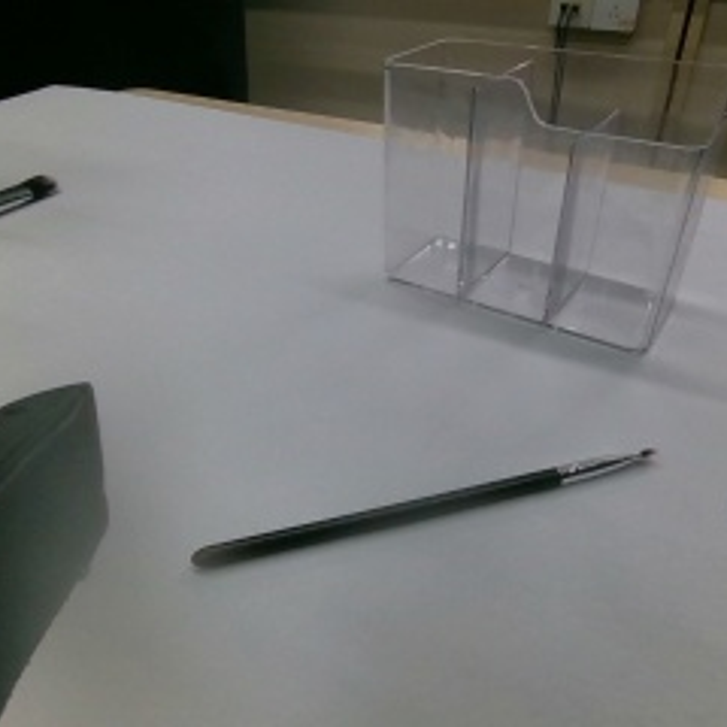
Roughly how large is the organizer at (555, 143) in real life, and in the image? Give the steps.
Actual size ~ 12.5 cm
Opposite edges: (386, 179), (697, 210)
Size in the image = sqrt((697 - 386)**2 + (210 - 179)**2) = 313 px
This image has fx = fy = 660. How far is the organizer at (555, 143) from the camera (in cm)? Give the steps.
Depth = focal length * actual size / size in the image = 660 * 12.5 / 313 = 26.4 cm
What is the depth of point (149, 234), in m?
0.372
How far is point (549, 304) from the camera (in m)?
0.278
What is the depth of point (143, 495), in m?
0.213
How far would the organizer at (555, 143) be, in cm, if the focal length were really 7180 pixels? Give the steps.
Depth = focal length * actual size / size in the image = 7180 * 12.5 / 313 = 286.7 cm
